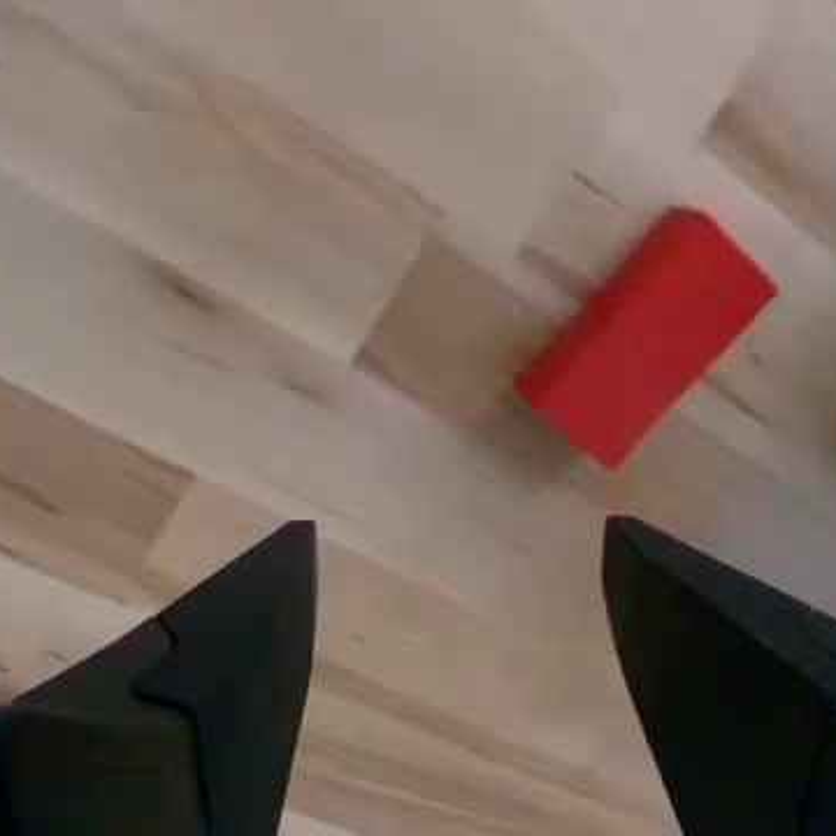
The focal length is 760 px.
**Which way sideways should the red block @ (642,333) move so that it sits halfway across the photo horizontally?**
left

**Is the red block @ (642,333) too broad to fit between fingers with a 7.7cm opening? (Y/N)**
N

